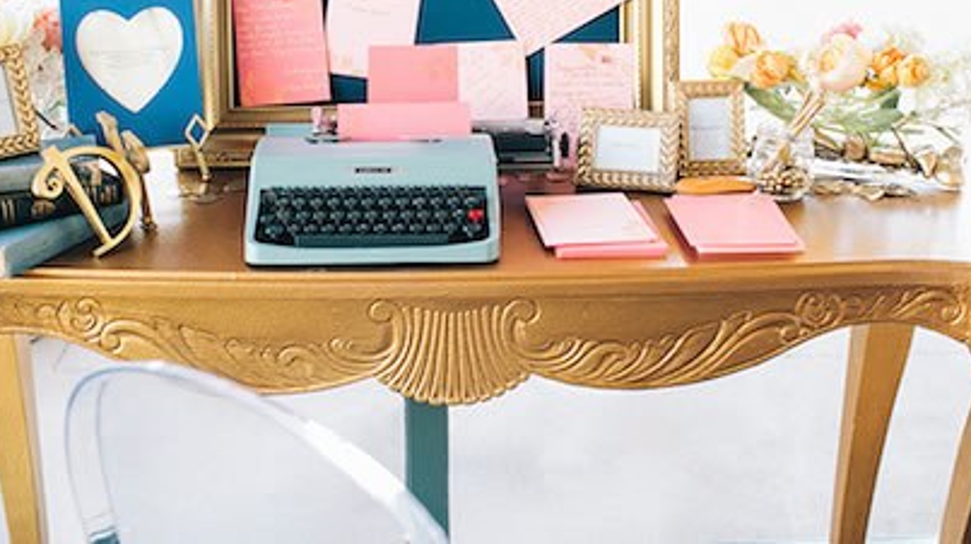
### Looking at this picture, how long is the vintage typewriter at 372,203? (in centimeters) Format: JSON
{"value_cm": 31.2}

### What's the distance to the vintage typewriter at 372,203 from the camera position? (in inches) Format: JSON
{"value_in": 99.5}

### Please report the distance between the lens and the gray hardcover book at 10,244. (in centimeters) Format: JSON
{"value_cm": 243.3}

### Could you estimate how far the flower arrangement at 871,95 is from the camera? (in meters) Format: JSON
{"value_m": 2.801}

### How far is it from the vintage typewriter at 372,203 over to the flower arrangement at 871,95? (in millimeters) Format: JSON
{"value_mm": 747}

